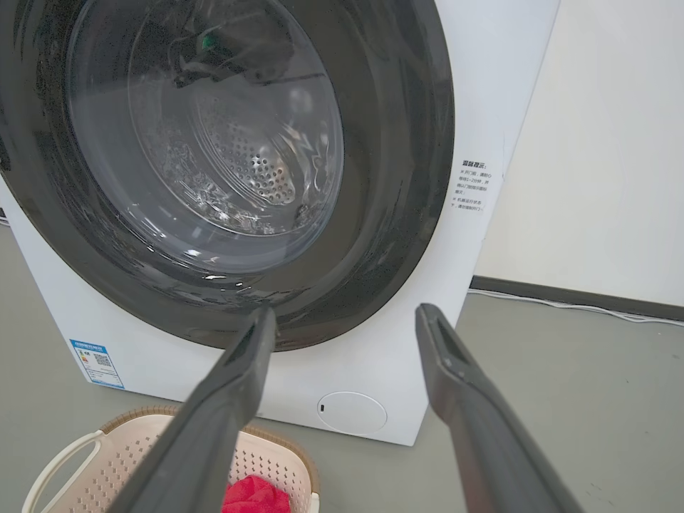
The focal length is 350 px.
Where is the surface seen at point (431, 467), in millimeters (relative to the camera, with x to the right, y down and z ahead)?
(143, 338, 557)

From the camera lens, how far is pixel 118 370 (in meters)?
0.585

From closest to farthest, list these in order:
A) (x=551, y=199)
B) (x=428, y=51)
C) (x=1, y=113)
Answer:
(x=428, y=51) < (x=1, y=113) < (x=551, y=199)

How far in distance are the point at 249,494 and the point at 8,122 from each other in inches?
19.76

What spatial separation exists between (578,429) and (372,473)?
397mm

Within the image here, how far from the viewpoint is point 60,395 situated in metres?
0.626

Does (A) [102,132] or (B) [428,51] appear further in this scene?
(A) [102,132]

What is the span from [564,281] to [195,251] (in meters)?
0.896

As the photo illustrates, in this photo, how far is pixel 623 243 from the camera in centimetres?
81.8

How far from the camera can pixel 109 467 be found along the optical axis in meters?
0.438

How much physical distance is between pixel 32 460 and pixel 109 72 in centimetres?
59.4

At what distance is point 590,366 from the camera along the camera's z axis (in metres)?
0.761

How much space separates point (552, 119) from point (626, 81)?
136 millimetres

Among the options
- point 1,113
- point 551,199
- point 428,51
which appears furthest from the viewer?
point 551,199

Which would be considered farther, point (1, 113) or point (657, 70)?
point (657, 70)

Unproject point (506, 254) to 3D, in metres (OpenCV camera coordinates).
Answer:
(0.417, -0.005, 0.891)

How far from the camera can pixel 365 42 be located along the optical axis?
10.24 inches

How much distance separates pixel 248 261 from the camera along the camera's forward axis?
41.7 centimetres

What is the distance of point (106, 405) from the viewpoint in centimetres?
61.4

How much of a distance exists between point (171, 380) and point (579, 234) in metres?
0.921

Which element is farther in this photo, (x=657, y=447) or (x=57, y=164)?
(x=657, y=447)

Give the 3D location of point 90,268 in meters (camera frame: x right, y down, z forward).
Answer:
(-0.315, 0.015, 0.432)

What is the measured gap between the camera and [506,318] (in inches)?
34.48
